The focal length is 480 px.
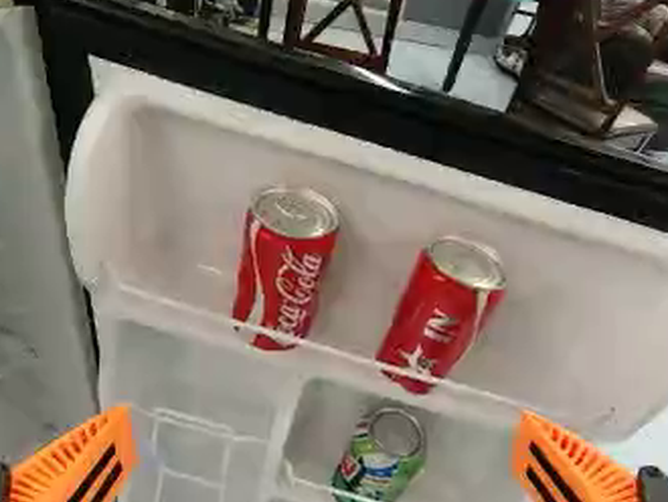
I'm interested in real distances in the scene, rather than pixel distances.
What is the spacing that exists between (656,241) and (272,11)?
2.558 m

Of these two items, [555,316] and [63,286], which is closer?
[555,316]

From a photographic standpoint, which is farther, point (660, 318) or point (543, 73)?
point (543, 73)

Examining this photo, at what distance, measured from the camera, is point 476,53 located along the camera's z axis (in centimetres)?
391.8

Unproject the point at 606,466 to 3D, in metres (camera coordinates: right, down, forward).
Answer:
(0.081, 0.064, 0.137)

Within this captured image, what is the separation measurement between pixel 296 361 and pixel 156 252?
5.23 inches

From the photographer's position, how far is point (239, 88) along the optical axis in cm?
29.8

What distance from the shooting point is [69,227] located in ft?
0.929

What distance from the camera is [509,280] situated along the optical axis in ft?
1.105

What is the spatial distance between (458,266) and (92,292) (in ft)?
0.800

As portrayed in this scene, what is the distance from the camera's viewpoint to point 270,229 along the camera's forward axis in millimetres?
283

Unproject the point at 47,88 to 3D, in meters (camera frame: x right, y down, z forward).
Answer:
(-0.190, -0.107, 0.333)

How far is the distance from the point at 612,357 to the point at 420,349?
137 mm

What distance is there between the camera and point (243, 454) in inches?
16.46

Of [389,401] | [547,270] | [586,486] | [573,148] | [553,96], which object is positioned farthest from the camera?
[553,96]

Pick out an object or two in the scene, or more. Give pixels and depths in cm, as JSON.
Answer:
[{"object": "open fridge door", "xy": [391, 112], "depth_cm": 29.1}, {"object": "top door shelf", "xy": [583, 296], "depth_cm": 33.3}, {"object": "red can", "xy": [286, 270], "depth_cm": 29.1}, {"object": "green can", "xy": [381, 464], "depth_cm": 39.0}]

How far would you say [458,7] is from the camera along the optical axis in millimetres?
3762

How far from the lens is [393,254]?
340mm
